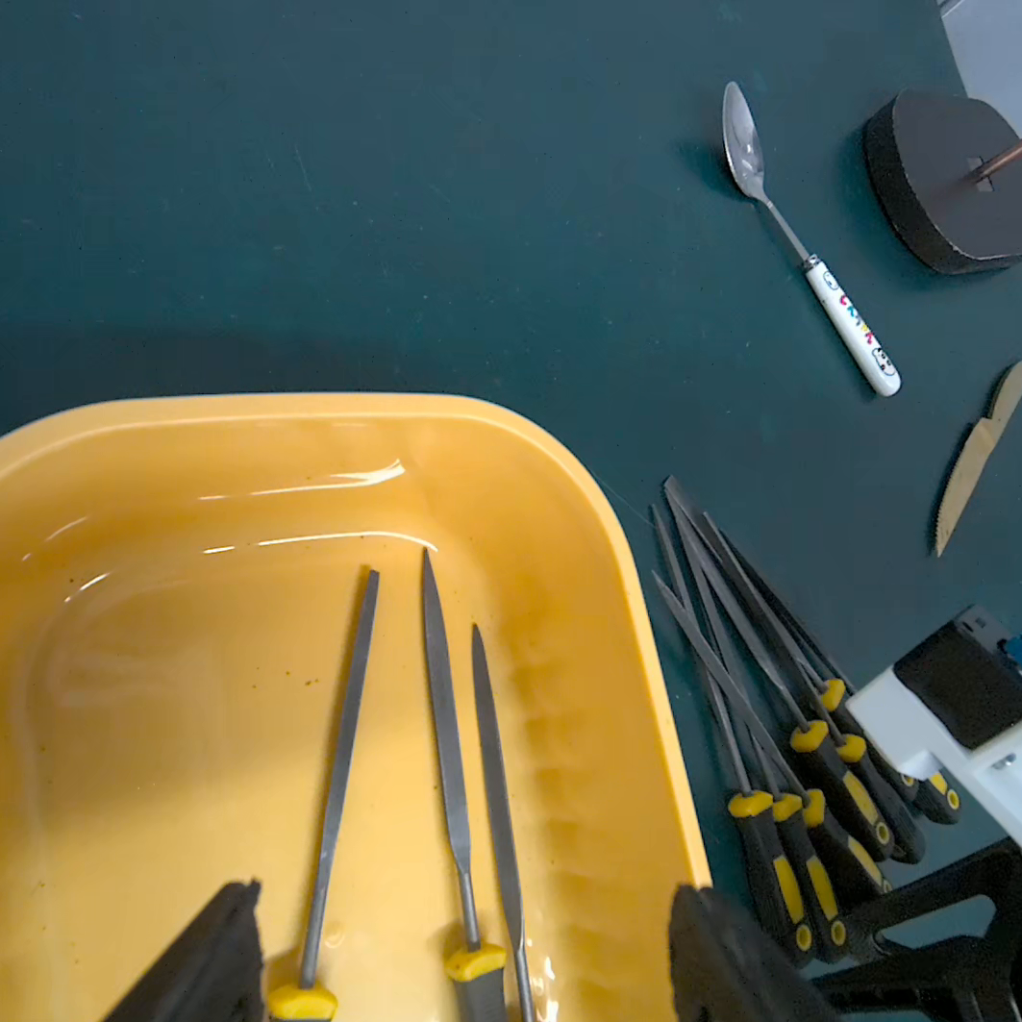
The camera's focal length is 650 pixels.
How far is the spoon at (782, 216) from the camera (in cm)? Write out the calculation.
Actual span ≈ 16.8 cm
Opposite edges: (723, 109), (882, 394)
Apparent span = √((882 − 723)² + (394 − 109)²) = 326 px
Depth = focal length × actual span / apparent span = 650 × 16.8 / 326 = 33.5 cm
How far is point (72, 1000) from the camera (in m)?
0.149
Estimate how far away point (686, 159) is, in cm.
33.6
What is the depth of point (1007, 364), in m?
0.451
